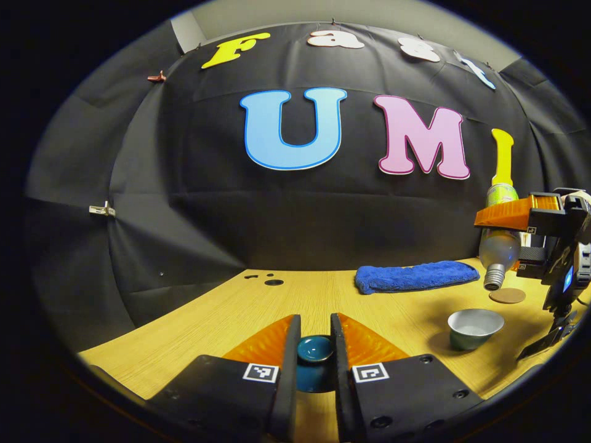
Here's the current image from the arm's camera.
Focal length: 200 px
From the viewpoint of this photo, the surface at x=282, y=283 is 58 cm away.
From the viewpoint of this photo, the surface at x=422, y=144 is 51 cm away.
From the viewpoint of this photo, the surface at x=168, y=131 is 54 cm away.
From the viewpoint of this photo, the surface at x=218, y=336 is 25 cm away.
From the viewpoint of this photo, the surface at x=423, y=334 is 21 cm away.
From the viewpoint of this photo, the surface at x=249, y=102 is 53 cm away.
